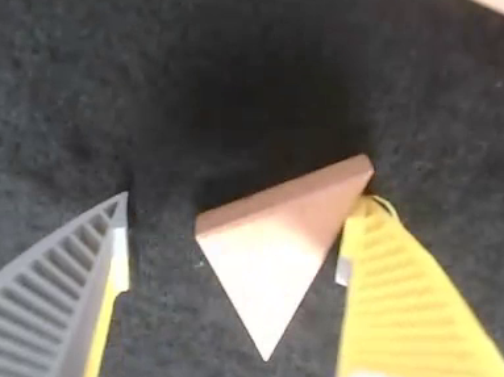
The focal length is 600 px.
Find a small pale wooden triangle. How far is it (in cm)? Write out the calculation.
Location: (265, 243)
Edge pixels: (223, 206), (323, 262)
Span in pixels = sqrt((323 - 223)^2 + (262 - 206)^2) = 115 px
Real span ≈ 2.2 cm
Distance from the camera = focal length * real span / span in pixels = 600 * 2.2 / 115 = 11.5 cm
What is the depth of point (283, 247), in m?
0.12
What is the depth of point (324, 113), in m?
0.11
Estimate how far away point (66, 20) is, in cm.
10.9
